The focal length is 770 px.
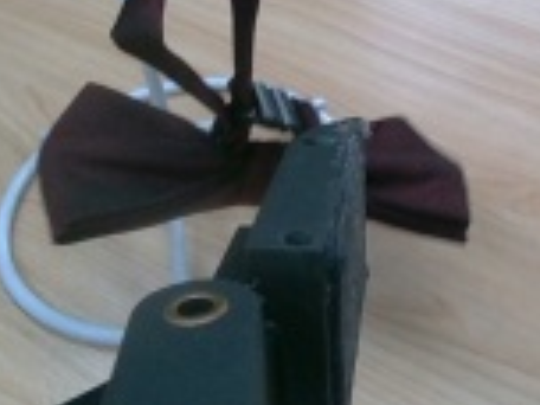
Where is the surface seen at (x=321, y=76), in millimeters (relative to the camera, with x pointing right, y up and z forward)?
(24, 57, 348)

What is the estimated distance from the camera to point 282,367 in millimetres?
80

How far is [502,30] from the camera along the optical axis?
35.2cm

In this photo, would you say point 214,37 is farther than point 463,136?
Yes

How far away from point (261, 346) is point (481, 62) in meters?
0.295

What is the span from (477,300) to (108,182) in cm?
12.3

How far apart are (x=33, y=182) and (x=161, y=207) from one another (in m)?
0.131

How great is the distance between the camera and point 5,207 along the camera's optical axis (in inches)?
12.44

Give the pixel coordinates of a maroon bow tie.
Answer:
(207,165)

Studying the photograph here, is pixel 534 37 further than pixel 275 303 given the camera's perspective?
Yes

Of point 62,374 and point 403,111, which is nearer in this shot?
point 62,374

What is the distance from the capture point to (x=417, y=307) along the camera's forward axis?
0.841ft

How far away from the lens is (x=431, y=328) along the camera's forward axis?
25.0 cm

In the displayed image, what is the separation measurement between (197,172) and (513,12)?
8.45 inches

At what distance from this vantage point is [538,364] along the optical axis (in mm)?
235

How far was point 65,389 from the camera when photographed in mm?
262

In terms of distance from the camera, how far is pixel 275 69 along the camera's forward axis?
14.01 inches

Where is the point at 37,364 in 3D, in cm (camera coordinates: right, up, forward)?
(-7.2, -5.1, 27.0)
